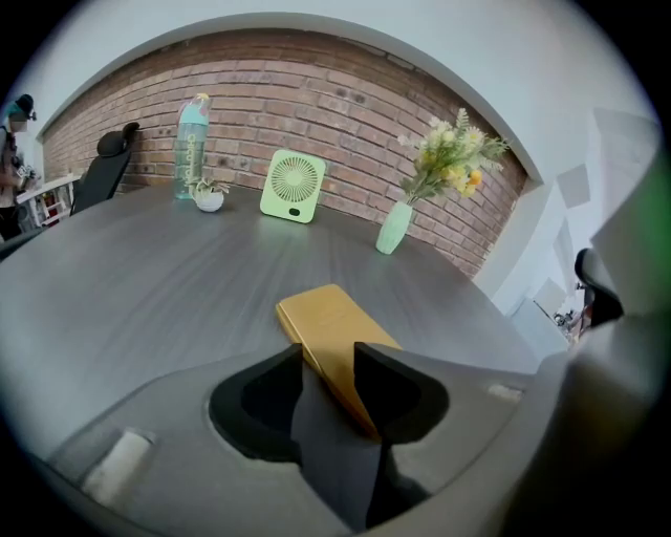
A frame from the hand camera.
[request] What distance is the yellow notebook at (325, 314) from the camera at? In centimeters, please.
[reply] About 14.5 centimeters from the camera.
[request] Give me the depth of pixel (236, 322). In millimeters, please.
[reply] Roughly 126 millimeters from the viewpoint.
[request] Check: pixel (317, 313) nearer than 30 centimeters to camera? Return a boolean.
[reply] true
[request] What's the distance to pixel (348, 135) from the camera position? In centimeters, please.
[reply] Estimated at 48.6 centimeters.
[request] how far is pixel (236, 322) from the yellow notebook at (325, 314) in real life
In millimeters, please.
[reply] Straight line: 83 millimeters.
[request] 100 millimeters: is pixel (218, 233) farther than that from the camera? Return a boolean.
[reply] true
